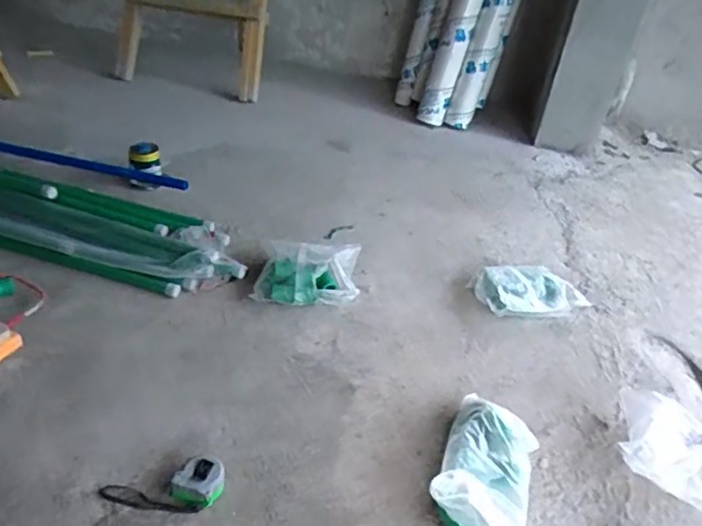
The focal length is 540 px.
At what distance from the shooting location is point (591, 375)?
1064mm

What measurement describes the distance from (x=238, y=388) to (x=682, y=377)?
869 millimetres

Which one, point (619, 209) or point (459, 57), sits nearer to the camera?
point (619, 209)

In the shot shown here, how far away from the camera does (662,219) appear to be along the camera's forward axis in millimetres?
1632

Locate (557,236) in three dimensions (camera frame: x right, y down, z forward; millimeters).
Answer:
(559, -71, 1473)

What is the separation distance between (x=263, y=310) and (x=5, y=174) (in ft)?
2.273

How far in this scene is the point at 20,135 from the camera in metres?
2.263

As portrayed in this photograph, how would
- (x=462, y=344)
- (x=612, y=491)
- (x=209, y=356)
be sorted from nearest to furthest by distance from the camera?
(x=612, y=491)
(x=209, y=356)
(x=462, y=344)

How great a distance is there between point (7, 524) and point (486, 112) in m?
1.902

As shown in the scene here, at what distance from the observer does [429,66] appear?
6.738 ft

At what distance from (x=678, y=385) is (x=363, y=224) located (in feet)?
2.620

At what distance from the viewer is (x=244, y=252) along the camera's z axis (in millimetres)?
1294

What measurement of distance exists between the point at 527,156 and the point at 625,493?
1298 mm

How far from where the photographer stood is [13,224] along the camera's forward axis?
1.187 m

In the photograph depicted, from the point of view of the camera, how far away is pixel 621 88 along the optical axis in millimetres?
2213

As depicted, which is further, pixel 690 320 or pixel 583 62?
pixel 583 62

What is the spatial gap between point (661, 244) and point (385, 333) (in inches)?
35.56

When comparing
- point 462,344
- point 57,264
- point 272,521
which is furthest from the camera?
point 57,264

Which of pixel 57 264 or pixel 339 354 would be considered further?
pixel 57 264

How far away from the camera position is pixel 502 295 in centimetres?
113.7

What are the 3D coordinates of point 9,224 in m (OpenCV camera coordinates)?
(-0.740, -0.083, 1.179)

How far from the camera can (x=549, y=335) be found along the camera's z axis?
1.148 metres

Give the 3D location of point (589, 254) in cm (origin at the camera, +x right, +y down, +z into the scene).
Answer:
(62.3, -2.2, 142.3)
